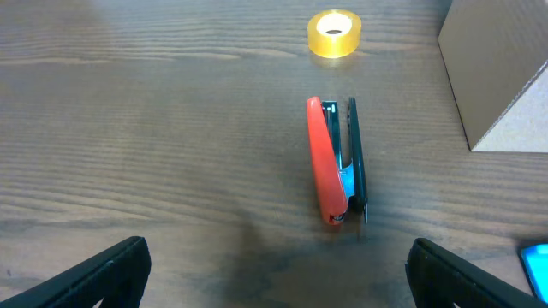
**For the tape roll @ 334,33 to stay on its side of the gripper but get farther away, must it move right or left in the camera's view?**
right

**If an editor dragged the two together until they overlapped, respecting occlusion by depth, which of the tape roll @ 334,33 or the red stapler @ 334,160 would get covered?**
the tape roll

**If your eyes travel up the frame, which of the red stapler @ 334,160 or the tape roll @ 334,33 is the final one they meet?**
the tape roll

